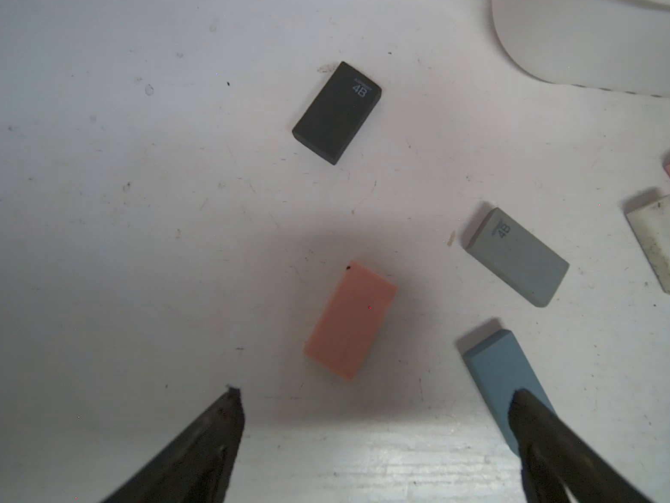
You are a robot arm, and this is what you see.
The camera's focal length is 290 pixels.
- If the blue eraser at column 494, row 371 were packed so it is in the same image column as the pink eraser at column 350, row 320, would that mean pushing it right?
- No.
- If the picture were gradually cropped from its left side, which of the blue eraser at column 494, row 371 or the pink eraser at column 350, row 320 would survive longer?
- The blue eraser.
